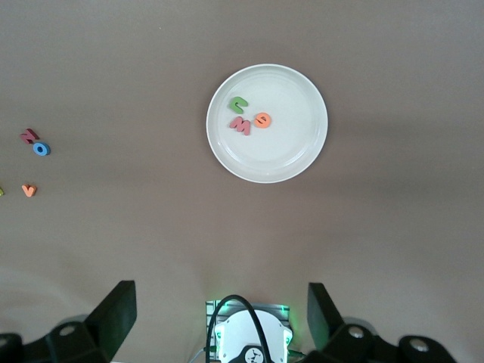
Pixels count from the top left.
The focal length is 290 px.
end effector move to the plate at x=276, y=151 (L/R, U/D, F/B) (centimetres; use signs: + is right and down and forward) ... [7.1, -7.3, 36.3]
